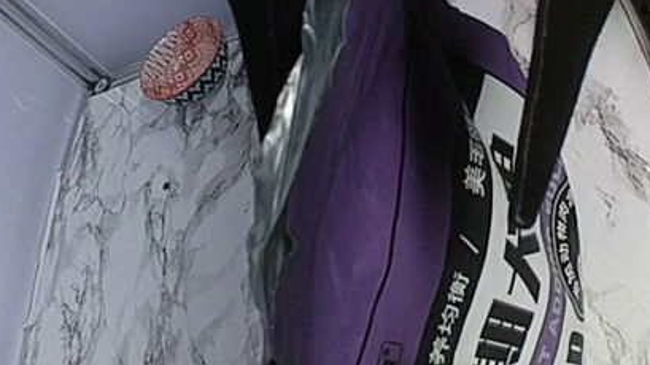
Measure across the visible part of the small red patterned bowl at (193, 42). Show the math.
Physical size ≈ 11.2 cm
Edges: (152, 99), (221, 31)
Apparent size = √((221 − 152)² + (99 − 31)²) = 97 px
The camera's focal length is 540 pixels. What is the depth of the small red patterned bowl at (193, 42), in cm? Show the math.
Distance = focal length × physical size ÷ apparent size = 540 × 11.2 ÷ 97 = 62.4 cm
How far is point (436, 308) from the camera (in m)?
0.117
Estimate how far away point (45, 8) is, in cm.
69.9
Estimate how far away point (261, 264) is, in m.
0.082
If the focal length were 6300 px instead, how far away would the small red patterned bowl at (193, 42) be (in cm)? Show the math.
Distance = focal length × physical size ÷ apparent size = 6300 × 11.2 ÷ 97 = 727.4 cm
